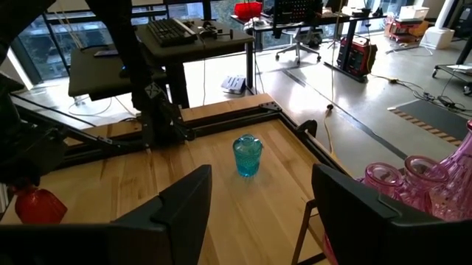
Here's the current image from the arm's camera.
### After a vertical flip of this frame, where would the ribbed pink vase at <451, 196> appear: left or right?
right

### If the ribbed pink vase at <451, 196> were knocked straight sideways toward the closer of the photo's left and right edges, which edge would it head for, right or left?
right

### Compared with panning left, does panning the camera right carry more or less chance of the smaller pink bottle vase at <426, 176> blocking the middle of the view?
more

